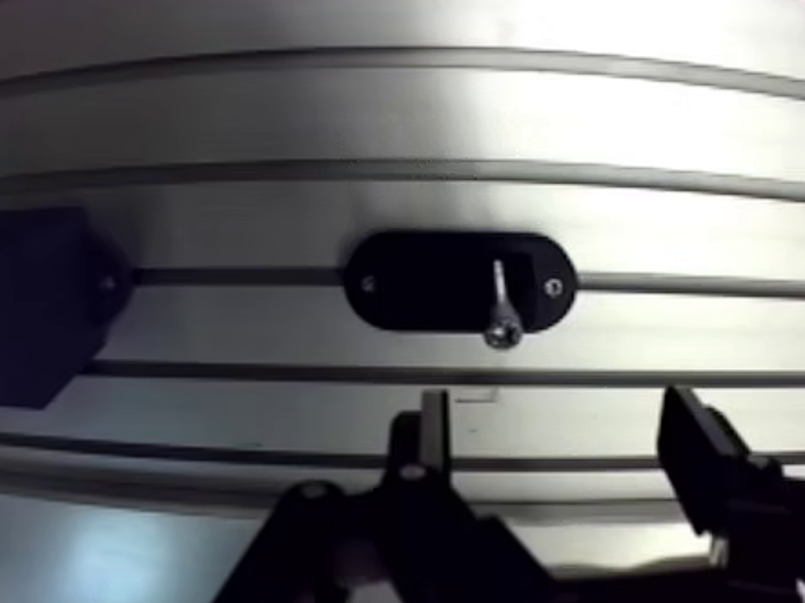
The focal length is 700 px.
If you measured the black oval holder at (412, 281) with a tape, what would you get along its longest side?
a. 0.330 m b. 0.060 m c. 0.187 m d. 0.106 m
d. 0.106 m

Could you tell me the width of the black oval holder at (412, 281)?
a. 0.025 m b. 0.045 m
b. 0.045 m

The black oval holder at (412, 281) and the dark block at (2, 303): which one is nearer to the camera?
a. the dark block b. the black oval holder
a. the dark block

